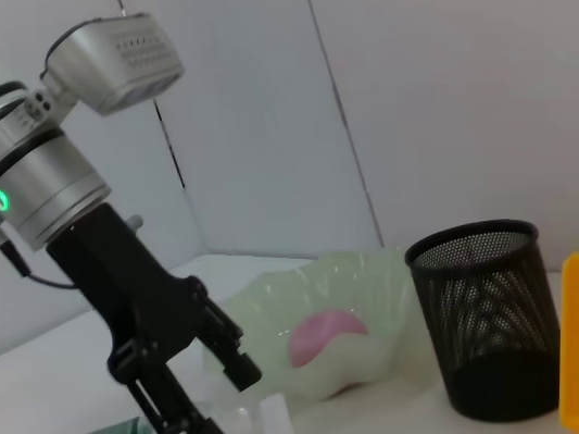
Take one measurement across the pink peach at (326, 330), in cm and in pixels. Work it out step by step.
Actual size ≈ 5.9 cm
Opposite edges: (289, 349), (354, 316)
Size in pixels = √((354 - 289)² + (349 - 316)²) = 73 px
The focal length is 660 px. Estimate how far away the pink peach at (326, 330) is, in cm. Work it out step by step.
Distance from the camera = focal length · actual size / size in pixels = 660 · 5.9 / 73 = 53.3 cm
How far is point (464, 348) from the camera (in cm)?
40.8
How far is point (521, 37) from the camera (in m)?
0.547
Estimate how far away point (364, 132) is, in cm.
72.2
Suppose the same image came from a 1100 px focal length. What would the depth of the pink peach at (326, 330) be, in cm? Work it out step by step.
Distance from the camera = focal length · actual size / size in pixels = 1100 · 5.9 / 73 = 88.9 cm
